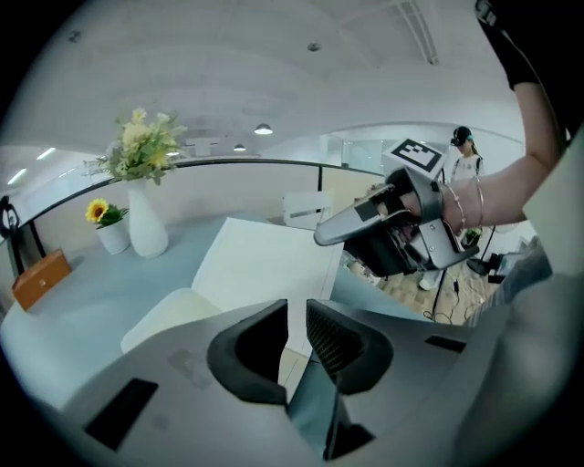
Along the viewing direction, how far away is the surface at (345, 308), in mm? 84 mm
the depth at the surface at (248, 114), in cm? 339.8 cm
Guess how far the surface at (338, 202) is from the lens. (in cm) 113.9 cm
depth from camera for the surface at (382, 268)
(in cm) 15.9 cm
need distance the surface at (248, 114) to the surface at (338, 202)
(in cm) 448.8 cm
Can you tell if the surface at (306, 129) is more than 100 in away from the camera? yes
